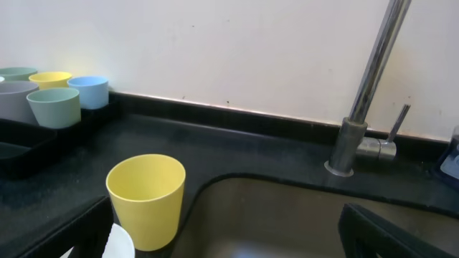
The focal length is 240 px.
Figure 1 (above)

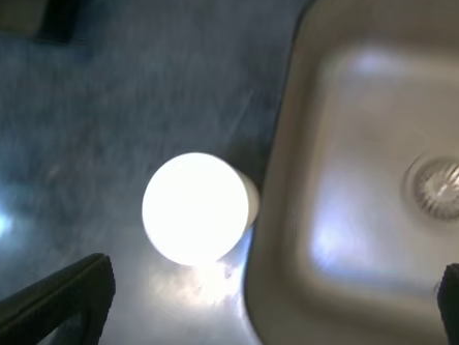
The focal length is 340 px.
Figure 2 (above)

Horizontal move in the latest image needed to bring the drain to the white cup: left.
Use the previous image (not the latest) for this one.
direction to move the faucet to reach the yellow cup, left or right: left
